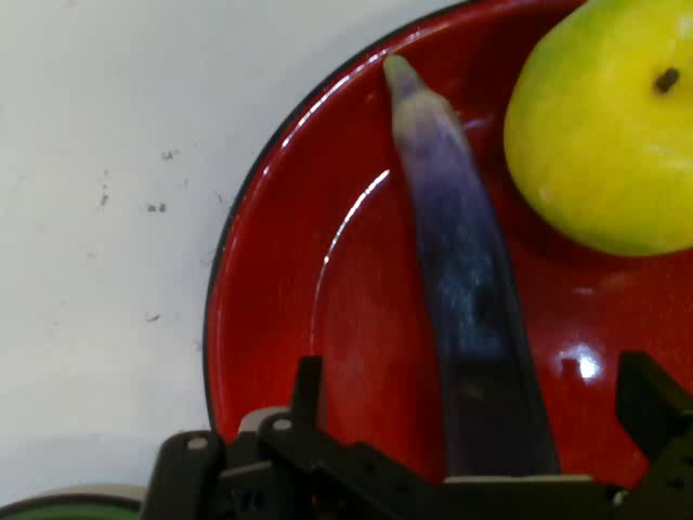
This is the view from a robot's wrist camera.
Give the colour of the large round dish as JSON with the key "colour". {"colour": "red"}
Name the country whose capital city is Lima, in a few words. Peru
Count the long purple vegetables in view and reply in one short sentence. There is one long purple vegetable.
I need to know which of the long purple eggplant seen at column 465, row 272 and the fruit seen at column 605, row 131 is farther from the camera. The long purple eggplant.
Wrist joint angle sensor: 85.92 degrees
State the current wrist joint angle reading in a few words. 85.92 degrees
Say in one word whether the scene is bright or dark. Bright
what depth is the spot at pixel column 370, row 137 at 10.3 inches.
